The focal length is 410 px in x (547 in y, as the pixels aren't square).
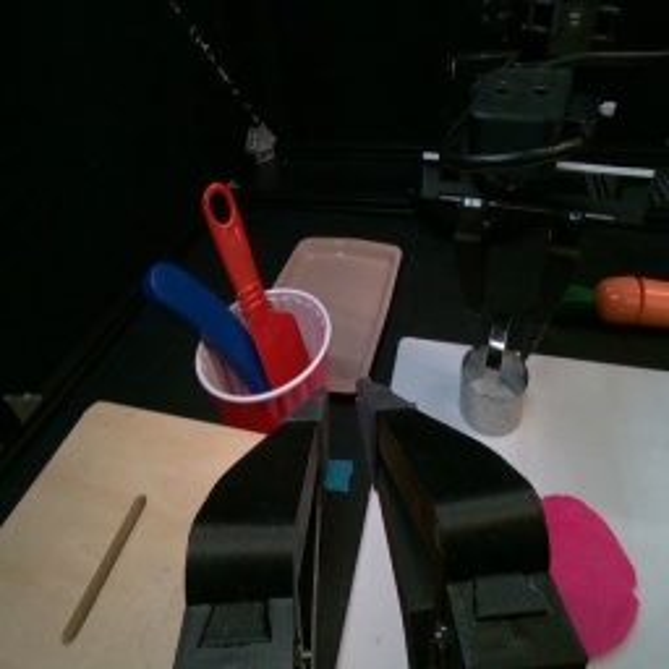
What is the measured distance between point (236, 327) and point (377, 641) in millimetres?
184

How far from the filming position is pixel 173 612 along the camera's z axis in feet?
0.587

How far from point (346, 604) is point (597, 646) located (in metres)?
0.148

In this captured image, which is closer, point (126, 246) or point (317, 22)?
point (126, 246)

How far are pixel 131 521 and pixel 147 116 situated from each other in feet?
1.426

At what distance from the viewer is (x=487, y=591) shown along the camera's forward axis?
70 mm

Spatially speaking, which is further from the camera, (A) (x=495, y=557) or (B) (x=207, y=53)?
(B) (x=207, y=53)

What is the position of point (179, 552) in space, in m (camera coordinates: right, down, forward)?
(-0.075, 0.079, 0.196)

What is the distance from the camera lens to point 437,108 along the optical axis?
0.681m

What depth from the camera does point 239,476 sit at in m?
0.086

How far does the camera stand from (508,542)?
7.1 centimetres

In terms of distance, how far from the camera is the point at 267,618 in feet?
0.225

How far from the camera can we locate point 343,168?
2.280 ft

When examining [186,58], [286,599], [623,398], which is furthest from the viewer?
[186,58]

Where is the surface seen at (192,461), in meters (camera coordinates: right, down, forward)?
(-0.080, 0.053, 0.229)

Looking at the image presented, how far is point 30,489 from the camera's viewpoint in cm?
23.0

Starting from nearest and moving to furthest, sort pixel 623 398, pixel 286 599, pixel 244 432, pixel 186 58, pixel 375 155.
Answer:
pixel 286 599
pixel 244 432
pixel 623 398
pixel 186 58
pixel 375 155

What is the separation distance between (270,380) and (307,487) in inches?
8.85

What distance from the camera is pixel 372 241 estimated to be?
55.1cm

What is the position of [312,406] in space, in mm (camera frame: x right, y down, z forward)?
(-7, 16, 122)

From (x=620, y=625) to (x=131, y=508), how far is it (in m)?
0.282

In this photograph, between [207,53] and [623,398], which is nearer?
[623,398]

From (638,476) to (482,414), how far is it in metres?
0.114
